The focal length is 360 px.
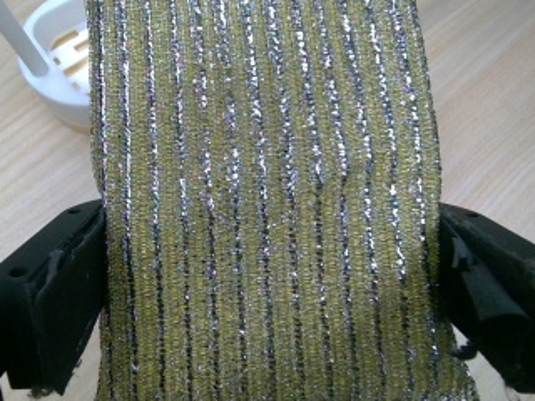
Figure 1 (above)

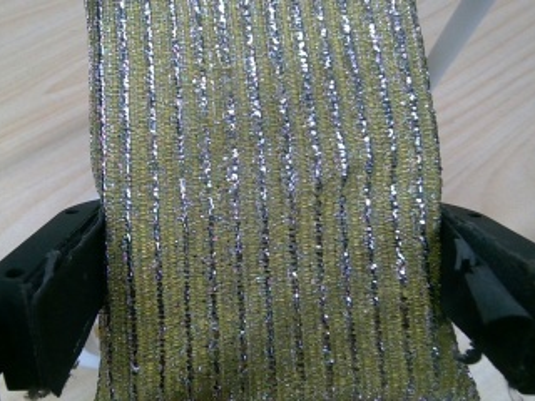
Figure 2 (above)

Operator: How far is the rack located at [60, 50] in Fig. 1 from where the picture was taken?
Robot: around 0.164 m
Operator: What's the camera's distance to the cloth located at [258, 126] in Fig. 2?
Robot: around 0.083 m
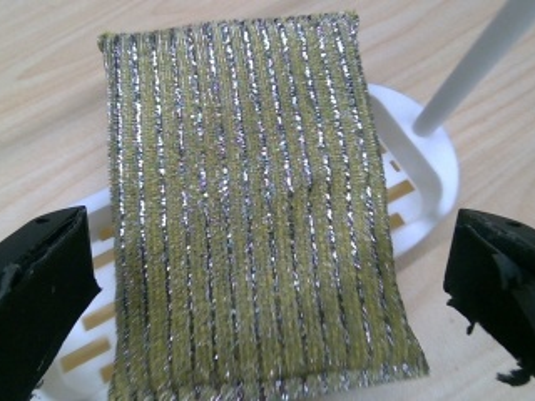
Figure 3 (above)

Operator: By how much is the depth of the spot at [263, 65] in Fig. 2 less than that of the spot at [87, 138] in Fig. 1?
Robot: 0.082 m
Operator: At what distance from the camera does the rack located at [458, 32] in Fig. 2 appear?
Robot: around 0.110 m
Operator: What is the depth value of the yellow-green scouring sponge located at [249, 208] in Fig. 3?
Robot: around 0.111 m
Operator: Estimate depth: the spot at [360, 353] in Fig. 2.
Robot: around 0.081 m
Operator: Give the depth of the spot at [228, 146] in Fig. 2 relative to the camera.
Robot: around 0.082 m
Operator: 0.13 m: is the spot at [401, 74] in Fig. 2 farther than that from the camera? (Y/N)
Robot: N
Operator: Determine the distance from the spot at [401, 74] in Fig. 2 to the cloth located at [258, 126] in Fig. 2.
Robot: around 0.036 m
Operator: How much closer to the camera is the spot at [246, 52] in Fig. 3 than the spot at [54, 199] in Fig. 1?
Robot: 0.030 m
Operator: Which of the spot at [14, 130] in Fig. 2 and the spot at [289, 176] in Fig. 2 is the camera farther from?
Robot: the spot at [14, 130] in Fig. 2
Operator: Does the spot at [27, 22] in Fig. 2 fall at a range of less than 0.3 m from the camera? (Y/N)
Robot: Y
